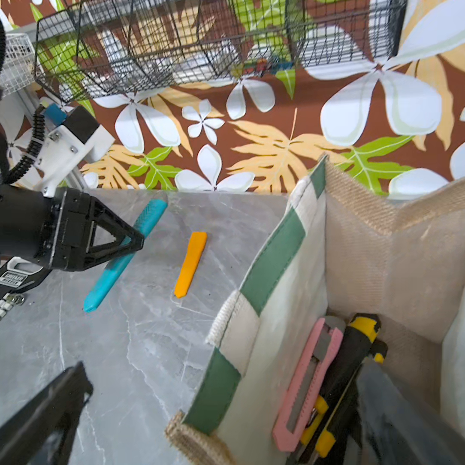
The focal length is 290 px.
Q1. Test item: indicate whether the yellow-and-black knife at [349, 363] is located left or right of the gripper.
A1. right

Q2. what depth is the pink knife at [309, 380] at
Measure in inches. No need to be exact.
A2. 12

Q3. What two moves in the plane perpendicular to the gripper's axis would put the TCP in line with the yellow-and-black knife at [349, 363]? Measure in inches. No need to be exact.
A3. right by 6 / down by 8

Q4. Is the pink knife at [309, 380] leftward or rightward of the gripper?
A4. right

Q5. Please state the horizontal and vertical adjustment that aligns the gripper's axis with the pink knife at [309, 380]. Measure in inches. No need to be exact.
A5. right by 4 / down by 8

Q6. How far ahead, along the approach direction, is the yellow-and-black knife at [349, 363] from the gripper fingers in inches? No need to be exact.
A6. 6

